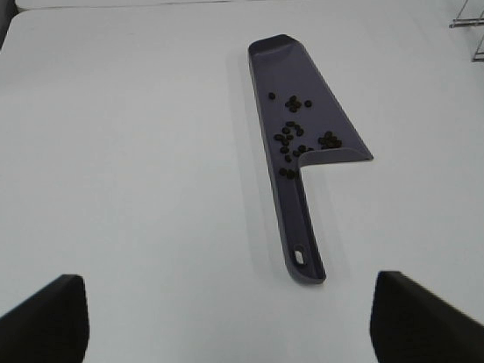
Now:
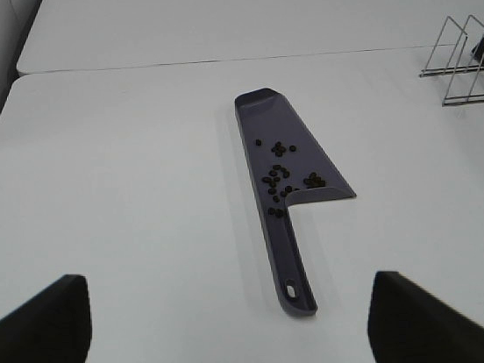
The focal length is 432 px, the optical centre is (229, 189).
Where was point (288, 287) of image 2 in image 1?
[297, 252]
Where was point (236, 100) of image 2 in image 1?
[250, 47]
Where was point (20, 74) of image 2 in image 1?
[19, 10]
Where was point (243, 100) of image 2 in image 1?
[257, 47]
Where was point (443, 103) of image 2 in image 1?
[473, 58]
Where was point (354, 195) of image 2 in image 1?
[371, 158]
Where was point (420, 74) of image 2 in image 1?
[451, 25]
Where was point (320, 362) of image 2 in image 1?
[325, 331]
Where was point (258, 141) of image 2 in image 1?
[271, 94]
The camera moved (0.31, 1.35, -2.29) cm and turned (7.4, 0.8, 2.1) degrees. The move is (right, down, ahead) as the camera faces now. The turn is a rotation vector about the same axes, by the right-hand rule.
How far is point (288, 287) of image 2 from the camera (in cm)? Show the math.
In image 1: (297, 252)
Lens distortion: small
With the camera's turn undone = (297, 252) rotated by (-7.4, -0.8, -2.1) degrees = (296, 308)
Disparity in y = 308 - 287 = 21 px
Pixels from centre = 308 - 189 = 119 px
Depth = (focal length * move down - pixels from centre * move ahead) / disparity = (432 * 1.35 - 119 * (-2.29)) / 21 = (583.2 - (-272.51)) / 21 = 855.71 / 21 = 40.7 cm
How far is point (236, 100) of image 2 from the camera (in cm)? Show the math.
In image 1: (250, 47)
Lens distortion: small
With the camera's turn undone = (250, 47) rotated by (-7.4, -0.8, -2.1) degrees = (239, 106)
Disparity in y = 106 - 100 = 6 px, too small to triangulate
Depth by eye ≈ 60.1 cm
